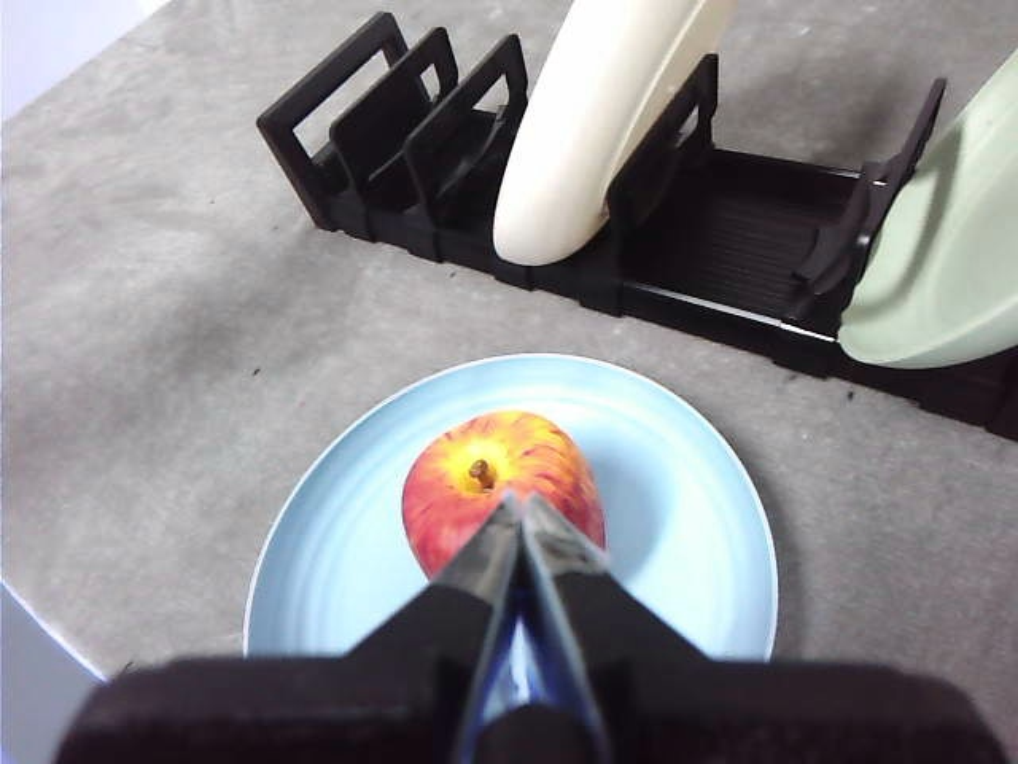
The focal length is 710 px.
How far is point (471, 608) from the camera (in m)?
0.090
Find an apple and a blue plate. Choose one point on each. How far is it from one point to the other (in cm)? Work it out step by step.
Apple: pixel (500, 452), depth ~ 24.7 cm
Blue plate: pixel (691, 548), depth ~ 27.7 cm
Difference in the image plane ~ 8.3 cm
Depth difference = 27.7 - 24.7 = 3.0 cm
Distance = sqrt(difference in the image plane**2 + depth difference**2) = sqrt(8.3**2 + 3.0**2) = 8.8 cm
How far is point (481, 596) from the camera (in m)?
0.093
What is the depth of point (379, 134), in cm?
42.4
